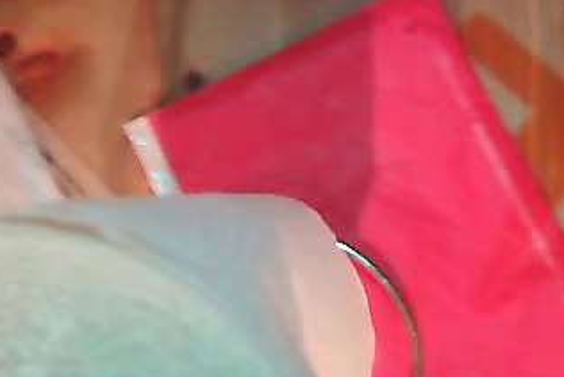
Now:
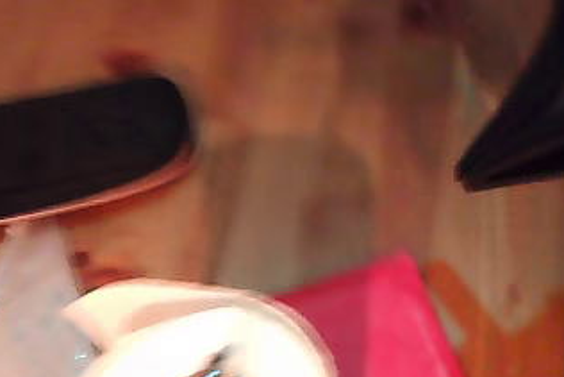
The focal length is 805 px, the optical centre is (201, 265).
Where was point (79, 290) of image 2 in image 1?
[11, 86]
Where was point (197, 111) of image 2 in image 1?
out of view
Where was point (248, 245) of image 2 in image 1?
out of view
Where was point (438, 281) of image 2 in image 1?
[472, 8]
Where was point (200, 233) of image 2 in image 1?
out of view
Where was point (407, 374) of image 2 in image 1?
[440, 139]
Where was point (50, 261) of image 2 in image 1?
out of view
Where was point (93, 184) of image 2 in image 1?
out of view
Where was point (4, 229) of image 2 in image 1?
out of view
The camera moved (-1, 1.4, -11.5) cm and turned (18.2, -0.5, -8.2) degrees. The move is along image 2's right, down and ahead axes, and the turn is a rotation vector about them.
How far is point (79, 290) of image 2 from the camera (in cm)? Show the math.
In image 1: (11, 86)
Lens distortion: small
Corrected for the turn = (11, 86) rotated by (-18.2, 0.5, 8.2) degrees = (32, 320)
Shift in x = 32 − 79 = -47 px
Pixels from centre = 32 − 201 = -169 px
Depth = (focal length × move right − pixels from centre × move ahead) / shift = (805 × (-1) − (-169) × (-11.5)) / (-47) = (-805 − 1943.5) / (-47) = -2748.5 / (-47) = 58.5 cm
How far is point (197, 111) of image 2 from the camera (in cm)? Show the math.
In image 1: out of view, so can't triangulate
Estimated depth ≈ 62.9 cm
